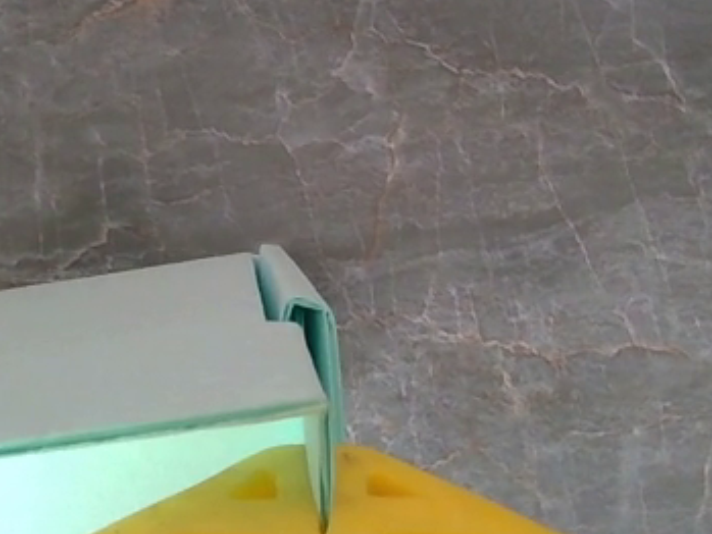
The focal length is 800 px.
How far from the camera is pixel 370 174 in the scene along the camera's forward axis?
0.21 metres

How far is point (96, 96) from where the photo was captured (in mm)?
231

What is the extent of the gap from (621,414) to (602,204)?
0.172ft

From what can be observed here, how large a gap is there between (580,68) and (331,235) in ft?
0.26

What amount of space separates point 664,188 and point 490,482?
0.09m

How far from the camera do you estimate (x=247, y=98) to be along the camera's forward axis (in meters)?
0.22

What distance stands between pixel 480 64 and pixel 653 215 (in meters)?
0.06

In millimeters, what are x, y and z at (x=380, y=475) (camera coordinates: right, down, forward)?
(2, 22, 86)

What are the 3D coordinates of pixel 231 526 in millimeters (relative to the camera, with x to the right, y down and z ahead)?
(-11, 23, 74)

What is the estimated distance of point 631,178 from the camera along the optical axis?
20.3 centimetres

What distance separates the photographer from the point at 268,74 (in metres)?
0.22

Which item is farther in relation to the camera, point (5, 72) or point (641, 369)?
point (5, 72)

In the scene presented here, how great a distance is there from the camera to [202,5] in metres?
0.22

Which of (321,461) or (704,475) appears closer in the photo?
(321,461)

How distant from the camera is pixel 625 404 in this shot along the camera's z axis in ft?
0.67

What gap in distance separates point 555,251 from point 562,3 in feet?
0.21

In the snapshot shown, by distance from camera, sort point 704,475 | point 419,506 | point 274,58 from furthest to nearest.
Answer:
point 274,58 > point 704,475 > point 419,506

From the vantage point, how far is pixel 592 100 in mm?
204

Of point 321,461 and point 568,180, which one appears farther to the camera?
point 568,180

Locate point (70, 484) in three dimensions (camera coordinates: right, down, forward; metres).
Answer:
(-0.037, 0.028, 0.104)

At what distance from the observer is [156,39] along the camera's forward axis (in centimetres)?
22.7

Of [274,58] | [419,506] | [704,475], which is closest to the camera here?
[419,506]

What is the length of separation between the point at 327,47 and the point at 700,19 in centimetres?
9.7
